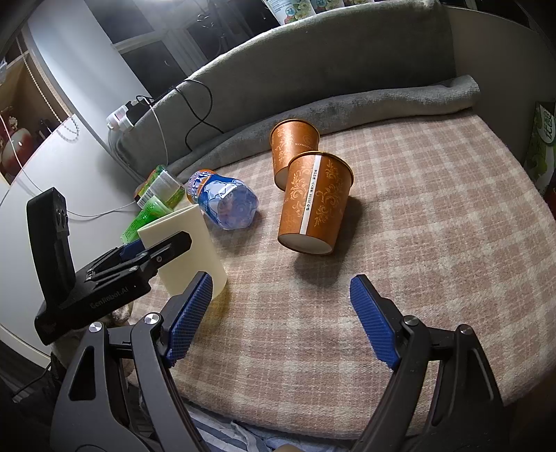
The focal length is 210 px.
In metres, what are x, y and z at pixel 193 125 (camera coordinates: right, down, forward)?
(-0.187, -0.204, 0.404)

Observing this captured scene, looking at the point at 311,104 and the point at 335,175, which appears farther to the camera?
the point at 311,104

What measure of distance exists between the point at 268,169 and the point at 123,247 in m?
0.25

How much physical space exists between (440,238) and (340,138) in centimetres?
22.2

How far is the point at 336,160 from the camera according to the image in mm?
197

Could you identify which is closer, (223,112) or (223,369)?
(223,369)

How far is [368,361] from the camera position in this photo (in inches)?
5.04

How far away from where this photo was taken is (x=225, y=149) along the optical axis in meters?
0.40

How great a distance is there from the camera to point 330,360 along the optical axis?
0.465ft

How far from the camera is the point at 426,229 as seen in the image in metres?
0.17

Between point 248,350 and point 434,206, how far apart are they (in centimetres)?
23.3

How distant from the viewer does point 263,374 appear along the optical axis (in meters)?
0.15

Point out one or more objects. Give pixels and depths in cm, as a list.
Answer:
- cup [190, 253]: 18.4 cm

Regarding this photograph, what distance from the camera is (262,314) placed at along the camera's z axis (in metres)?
0.20

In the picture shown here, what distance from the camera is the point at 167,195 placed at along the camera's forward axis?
15.93 inches

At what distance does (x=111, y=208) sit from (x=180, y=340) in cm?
63.7

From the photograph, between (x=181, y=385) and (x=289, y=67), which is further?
(x=289, y=67)

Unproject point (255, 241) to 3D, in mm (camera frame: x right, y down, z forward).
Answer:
(-31, 27, 264)
